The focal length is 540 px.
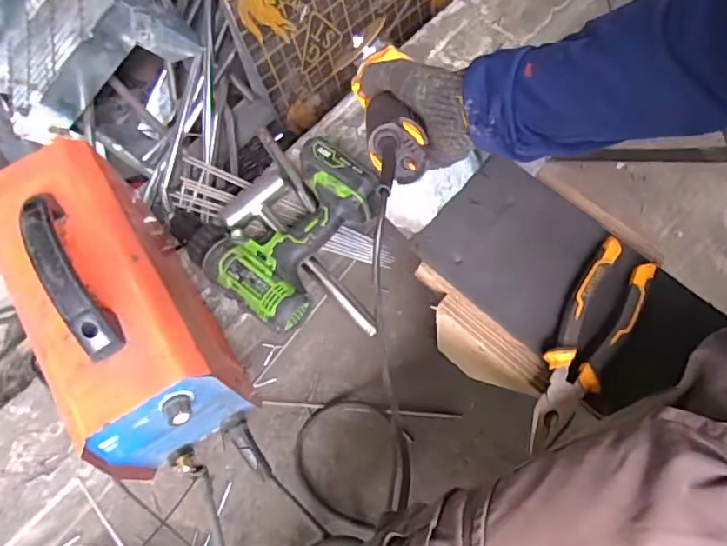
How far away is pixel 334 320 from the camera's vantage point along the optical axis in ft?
2.626

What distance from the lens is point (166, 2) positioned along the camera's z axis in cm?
109.7

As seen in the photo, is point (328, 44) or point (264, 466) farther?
point (328, 44)

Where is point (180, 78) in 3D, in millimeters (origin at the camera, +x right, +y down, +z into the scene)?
(-384, -408, 1139)

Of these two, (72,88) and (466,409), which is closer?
(466,409)

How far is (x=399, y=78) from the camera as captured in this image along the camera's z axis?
1.681 ft

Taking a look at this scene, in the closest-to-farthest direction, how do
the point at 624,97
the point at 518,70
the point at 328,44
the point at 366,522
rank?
1. the point at 624,97
2. the point at 518,70
3. the point at 366,522
4. the point at 328,44

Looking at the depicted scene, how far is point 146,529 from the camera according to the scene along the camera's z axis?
724 mm

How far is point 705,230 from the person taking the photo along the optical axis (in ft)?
2.687

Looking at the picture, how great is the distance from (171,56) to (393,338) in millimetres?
659

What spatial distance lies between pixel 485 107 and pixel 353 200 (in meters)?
0.262

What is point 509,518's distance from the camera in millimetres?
353

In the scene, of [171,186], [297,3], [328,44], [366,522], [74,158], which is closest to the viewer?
[74,158]

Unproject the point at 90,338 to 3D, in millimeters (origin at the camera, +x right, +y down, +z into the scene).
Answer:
(-241, 58, 480)

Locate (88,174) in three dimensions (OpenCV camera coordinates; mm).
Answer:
(-292, -105, 576)

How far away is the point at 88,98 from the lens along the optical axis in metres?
1.027

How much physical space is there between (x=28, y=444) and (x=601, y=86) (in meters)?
0.733

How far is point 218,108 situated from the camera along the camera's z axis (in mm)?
1026

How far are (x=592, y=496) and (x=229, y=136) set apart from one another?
909 mm

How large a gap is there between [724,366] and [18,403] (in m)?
0.752

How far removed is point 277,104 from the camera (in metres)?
0.860

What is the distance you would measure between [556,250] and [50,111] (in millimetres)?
967

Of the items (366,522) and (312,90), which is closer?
(366,522)
